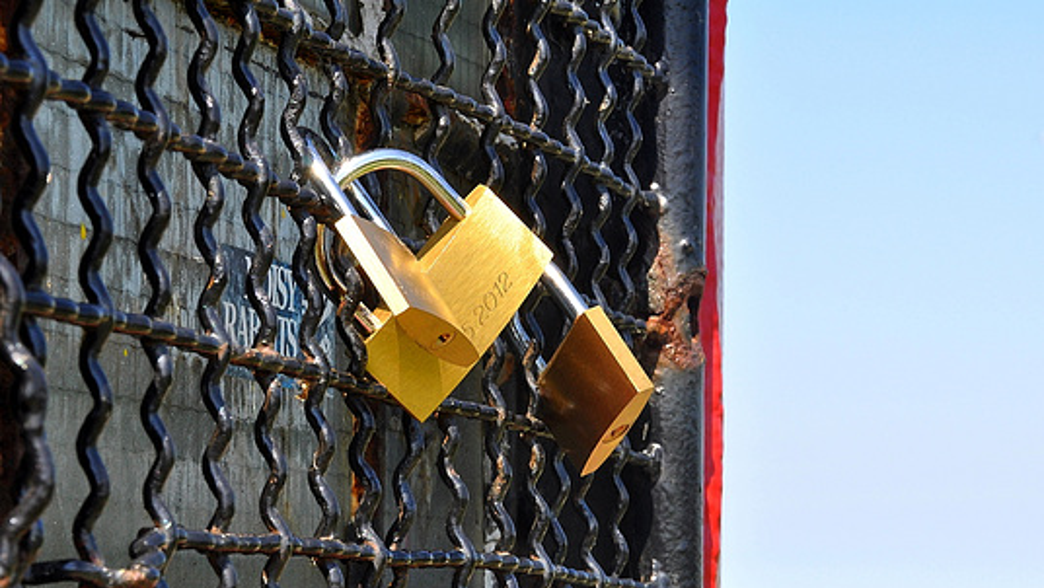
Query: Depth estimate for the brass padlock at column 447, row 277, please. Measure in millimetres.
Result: Approximately 439 mm.
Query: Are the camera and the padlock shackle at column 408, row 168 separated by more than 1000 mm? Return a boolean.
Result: False
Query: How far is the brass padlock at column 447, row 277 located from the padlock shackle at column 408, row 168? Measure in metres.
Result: Best guess: 0.026 m.
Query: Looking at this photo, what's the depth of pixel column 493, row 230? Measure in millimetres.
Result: Around 448 mm.
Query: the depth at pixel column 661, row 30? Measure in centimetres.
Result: Approximately 55.3 cm.
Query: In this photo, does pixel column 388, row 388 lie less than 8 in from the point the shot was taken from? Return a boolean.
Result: False
